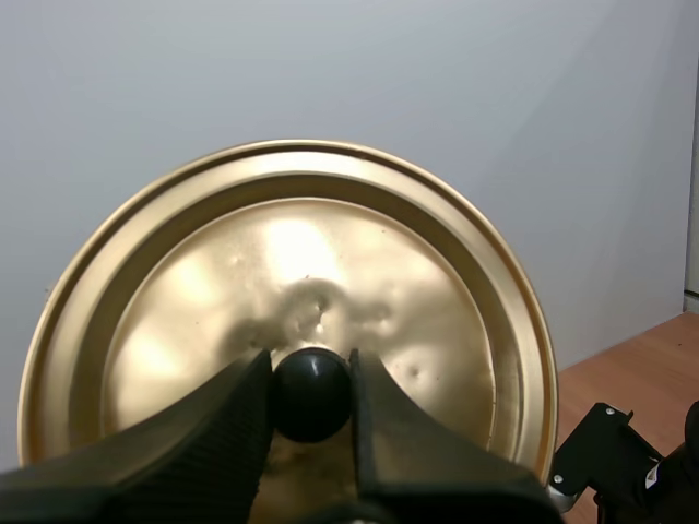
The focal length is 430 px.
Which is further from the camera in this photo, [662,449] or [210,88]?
[662,449]

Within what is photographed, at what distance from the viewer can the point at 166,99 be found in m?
0.386

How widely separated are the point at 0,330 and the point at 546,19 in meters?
0.675

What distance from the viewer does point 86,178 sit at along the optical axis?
0.384 metres

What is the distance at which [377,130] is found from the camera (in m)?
0.467

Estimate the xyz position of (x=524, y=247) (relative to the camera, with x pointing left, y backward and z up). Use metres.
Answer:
(-0.234, -0.592, 0.019)

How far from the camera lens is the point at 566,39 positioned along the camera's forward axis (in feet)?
1.698

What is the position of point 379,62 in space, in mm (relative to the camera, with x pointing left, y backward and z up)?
(-23, -446, 209)

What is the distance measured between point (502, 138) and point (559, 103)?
94mm

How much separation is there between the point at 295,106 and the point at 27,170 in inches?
9.67

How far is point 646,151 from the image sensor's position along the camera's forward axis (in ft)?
2.020

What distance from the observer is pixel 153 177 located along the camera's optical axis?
0.402 meters

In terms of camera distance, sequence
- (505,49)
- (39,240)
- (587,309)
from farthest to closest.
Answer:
(587,309), (505,49), (39,240)

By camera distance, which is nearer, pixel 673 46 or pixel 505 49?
pixel 505 49

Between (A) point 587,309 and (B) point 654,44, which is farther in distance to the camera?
(A) point 587,309

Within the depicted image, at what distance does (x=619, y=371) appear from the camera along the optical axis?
2.174ft

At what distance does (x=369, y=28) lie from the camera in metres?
0.432

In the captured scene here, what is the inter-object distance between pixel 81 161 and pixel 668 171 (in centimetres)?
77.4

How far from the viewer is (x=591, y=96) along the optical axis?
21.82 inches

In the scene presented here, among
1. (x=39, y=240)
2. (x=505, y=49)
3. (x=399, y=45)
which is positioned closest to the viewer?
(x=39, y=240)

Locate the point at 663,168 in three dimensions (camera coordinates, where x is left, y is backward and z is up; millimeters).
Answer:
(-465, -638, 141)

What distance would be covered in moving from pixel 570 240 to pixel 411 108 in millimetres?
321

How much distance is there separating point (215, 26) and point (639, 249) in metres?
0.677
